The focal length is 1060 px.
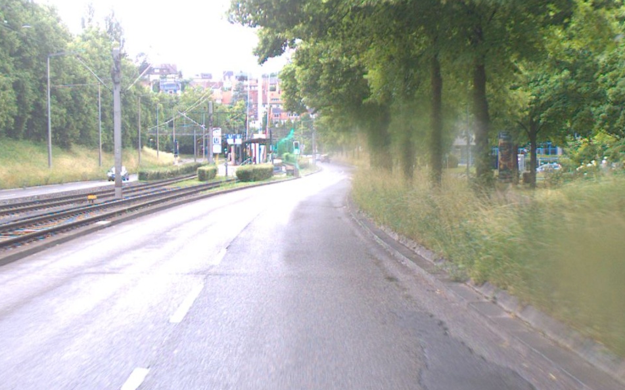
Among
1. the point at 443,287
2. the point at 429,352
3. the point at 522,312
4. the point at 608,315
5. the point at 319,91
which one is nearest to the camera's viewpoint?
the point at 608,315

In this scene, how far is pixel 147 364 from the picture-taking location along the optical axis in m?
8.40

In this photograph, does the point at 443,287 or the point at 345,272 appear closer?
the point at 443,287

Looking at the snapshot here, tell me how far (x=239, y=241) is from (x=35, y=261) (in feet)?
18.8

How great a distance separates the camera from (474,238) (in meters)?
14.1

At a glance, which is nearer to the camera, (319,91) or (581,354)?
(581,354)

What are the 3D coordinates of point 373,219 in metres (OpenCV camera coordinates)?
(1.66, 0.63, 28.88)

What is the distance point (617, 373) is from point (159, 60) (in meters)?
45.3

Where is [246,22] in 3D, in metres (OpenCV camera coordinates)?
(-1.20, -2.99, 19.21)

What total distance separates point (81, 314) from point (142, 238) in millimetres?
11771

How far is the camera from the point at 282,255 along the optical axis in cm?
1911

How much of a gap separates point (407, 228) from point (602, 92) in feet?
115

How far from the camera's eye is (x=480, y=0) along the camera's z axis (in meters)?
16.4

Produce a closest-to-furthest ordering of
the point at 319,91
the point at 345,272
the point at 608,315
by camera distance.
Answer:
the point at 608,315 → the point at 345,272 → the point at 319,91

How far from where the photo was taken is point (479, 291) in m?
13.0

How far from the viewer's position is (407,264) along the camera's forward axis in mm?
17553

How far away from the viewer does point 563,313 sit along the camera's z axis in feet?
32.2

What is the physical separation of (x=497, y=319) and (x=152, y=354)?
374cm

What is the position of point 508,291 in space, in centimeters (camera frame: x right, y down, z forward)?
(218, 102, 1182)

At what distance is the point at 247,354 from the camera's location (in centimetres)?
883

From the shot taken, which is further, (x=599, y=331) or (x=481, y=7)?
(x=481, y=7)

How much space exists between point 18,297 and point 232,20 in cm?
758

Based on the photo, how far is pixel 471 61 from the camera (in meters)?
17.2
